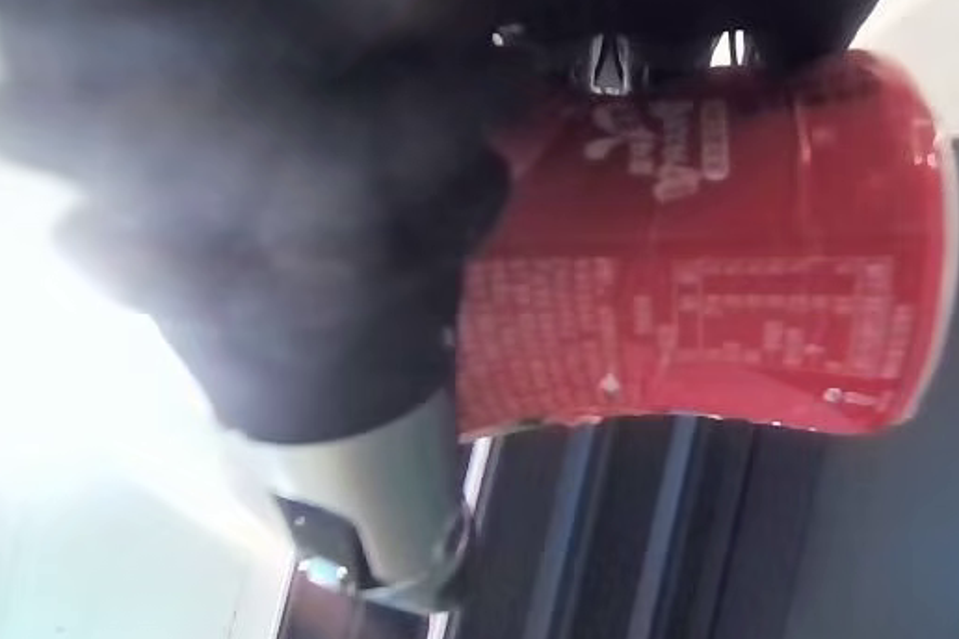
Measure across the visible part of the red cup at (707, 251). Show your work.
True size ≈ 5.3 cm
Edges: (705, 69), (709, 416)
Apparent size = √((709 − 705)² + (416 − 69)²) = 347 px
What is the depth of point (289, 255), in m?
0.05
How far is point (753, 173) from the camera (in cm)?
7.5
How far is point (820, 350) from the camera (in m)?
0.08
